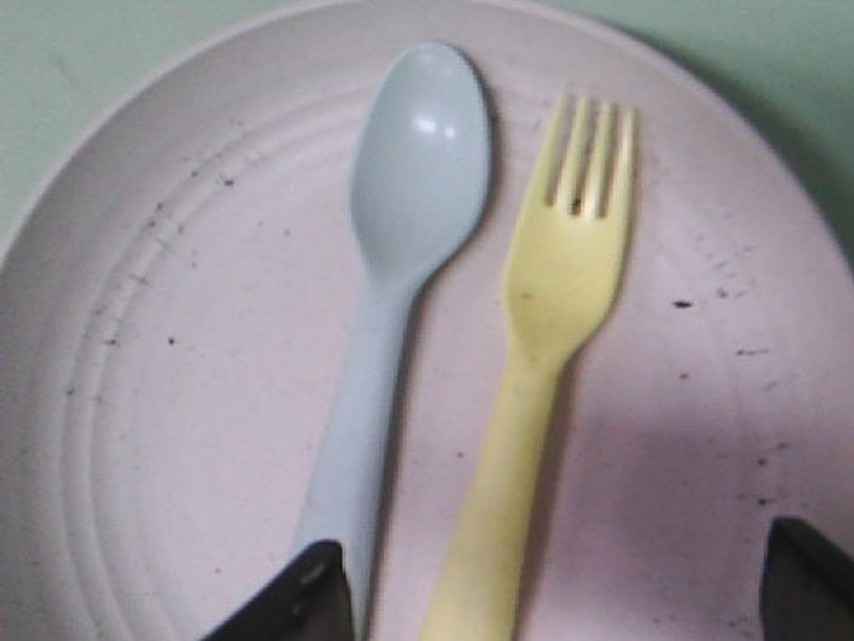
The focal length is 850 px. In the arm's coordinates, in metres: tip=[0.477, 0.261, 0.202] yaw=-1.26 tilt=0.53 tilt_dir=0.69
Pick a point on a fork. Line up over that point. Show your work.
Fork: pixel (562, 270)
Where the gripper would land: (639, 548)
Offset right in the picture ≈ -0.013 m
Offset up in the picture ≈ 0.061 m
Picture right, in the arm's axes = (cos(yaw), sin(yaw)) = (cos(-1.26), sin(-1.26)) = (0.306, -0.952)
Picture up, in the arm's axes = (-sin(yaw), cos(yaw)) = (0.952, 0.306)
Move = offset right × picture right + offset up × picture up = -0.013 × (0.306, -0.952) + 0.061 × (0.952, 0.306) = (0.054, 0.031) m
Goal = tip + move = (0.477, 0.261) + (0.054, 0.031) = (0.531, 0.292) m
Length of the move = √(0.054² + 0.031²) = 0.062 m
Lined up before the move (within 0.02 m)? 0.062 ≥ 0.02, so no
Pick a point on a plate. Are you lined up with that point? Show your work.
Plate: pixel (182, 273)
Where the gripper would land: (639, 548)
Offset right in the picture ≈ -0.107 m
Offset up in the picture ≈ 0.067 m
Picture right, in the arm's axes = (cos(yaw), sin(yaw)) = (cos(-1.26), sin(-1.26)) = (0.306, -0.952)
Picture up, in the arm's axes = (-sin(yaw), cos(yaw)) = (0.952, 0.306)
Move = offset right × picture right + offset up × picture up = -0.107 × (0.306, -0.952) + 0.067 × (0.952, 0.306) = (0.031, 0.122) m
Goal = tip + move = (0.477, 0.261) + (0.031, 0.122) = (0.508, 0.383) m
Length of the move = √(0.031² + 0.122²) = 0.126 m
Lined up (within 0.02 m)? 0.126 ≥ 0.02, so no
